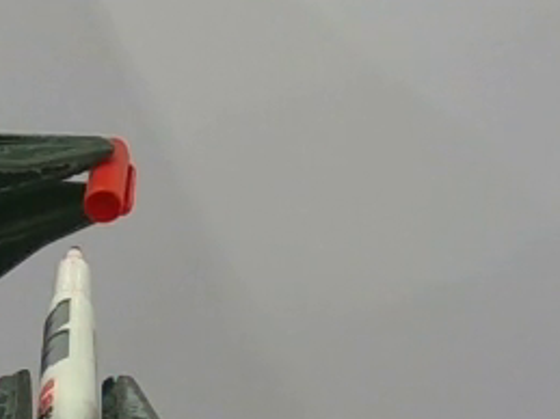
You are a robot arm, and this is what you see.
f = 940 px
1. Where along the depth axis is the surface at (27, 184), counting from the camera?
10.4 in
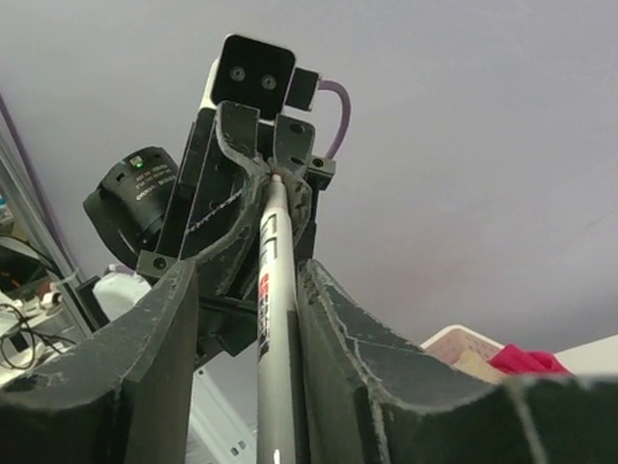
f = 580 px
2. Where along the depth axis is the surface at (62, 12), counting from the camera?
27.0 in
